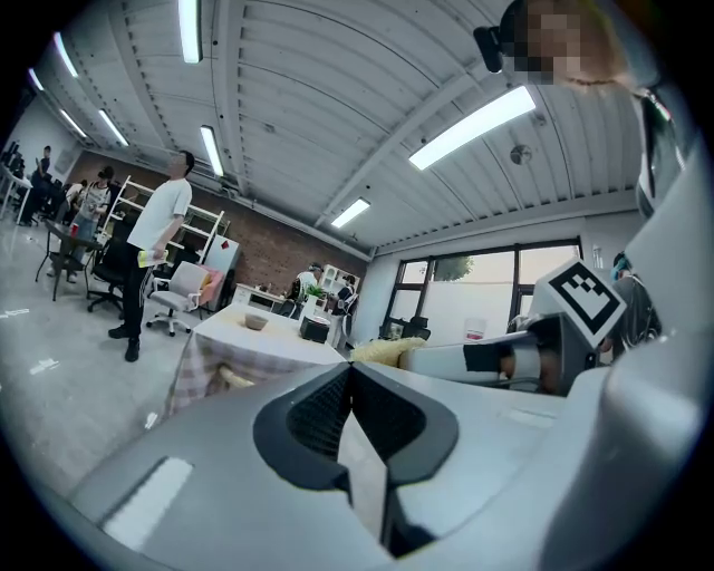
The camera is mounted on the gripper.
Distance of the point at (483,205) from the lens? Round it. -> about 2.0 m
Distance of the point at (397,327) from the lens? Round it. -> about 3.7 m
Distance of the point at (447,214) from the lens? Round it. -> about 2.5 m
Distance of the point at (442,245) from the lens? Round it. -> about 3.1 m
Distance of the point at (492,194) from the lens? Round it. -> about 1.7 m
Distance of the point at (243,144) from the lens? Round it. -> about 2.0 m
I'd like the distance from the camera to the point at (370,199). Round it. -> about 2.8 m
